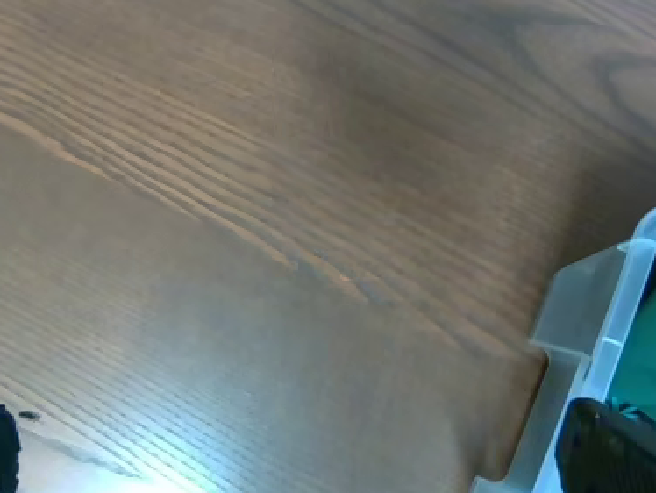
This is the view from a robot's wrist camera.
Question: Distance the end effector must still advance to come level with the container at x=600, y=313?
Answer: 185 millimeters

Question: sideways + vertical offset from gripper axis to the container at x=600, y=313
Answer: 177 millimeters to the right and 103 millimeters down

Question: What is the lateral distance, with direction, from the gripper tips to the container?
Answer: 177 millimeters to the right

